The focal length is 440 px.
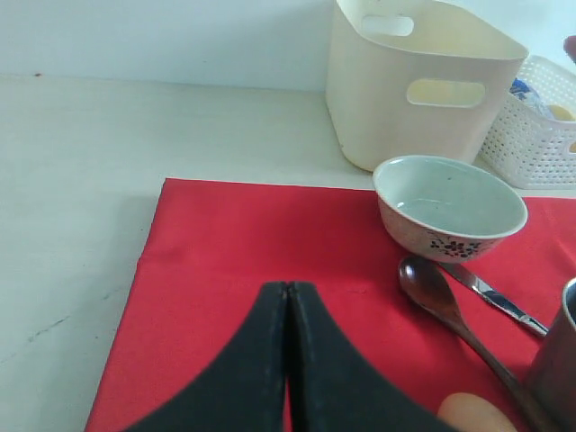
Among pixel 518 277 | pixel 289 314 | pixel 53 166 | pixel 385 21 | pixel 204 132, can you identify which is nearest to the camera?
pixel 289 314

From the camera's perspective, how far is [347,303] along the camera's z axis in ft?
1.07

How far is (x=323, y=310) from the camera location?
0.325ft

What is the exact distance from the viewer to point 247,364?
7.7 cm

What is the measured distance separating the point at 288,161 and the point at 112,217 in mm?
203

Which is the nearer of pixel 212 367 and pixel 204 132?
pixel 212 367

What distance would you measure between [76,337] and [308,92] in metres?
0.49

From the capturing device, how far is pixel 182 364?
276mm

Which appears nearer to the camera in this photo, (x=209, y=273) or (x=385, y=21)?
(x=209, y=273)

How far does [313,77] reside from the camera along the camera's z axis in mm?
676

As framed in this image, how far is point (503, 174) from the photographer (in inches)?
20.66

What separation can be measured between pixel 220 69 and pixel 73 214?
1.111 feet

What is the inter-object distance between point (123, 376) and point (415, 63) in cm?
33.9

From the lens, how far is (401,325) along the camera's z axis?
1.036ft

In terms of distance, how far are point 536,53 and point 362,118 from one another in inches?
15.21

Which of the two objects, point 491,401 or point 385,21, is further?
point 385,21

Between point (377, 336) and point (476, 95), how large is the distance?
13.45 inches

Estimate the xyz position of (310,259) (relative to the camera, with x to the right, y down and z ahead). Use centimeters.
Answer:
(2.0, 5.2, 36.1)

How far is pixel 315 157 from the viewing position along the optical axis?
0.53 m

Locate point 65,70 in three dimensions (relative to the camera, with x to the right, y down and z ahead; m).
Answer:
(-0.317, -0.180, 0.642)

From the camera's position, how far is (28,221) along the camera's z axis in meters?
0.39

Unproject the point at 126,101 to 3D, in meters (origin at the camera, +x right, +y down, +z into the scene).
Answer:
(-0.217, -0.128, 0.604)

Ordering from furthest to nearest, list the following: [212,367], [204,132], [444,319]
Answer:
[204,132]
[444,319]
[212,367]
